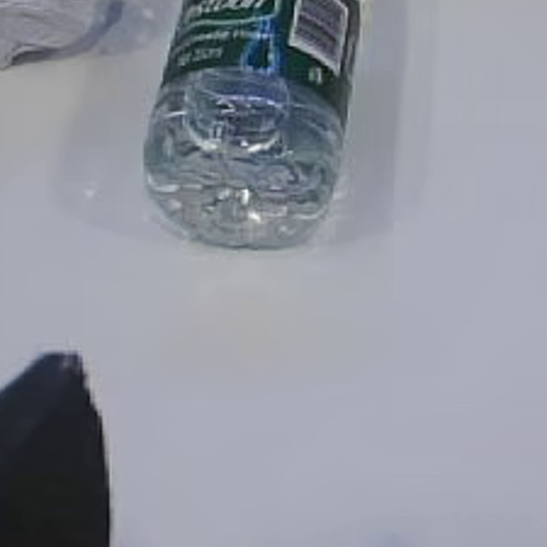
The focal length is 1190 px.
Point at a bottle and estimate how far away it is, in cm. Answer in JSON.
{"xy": [244, 139], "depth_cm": 35.7}
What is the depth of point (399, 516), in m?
0.339
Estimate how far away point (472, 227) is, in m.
0.402
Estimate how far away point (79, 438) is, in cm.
10.8
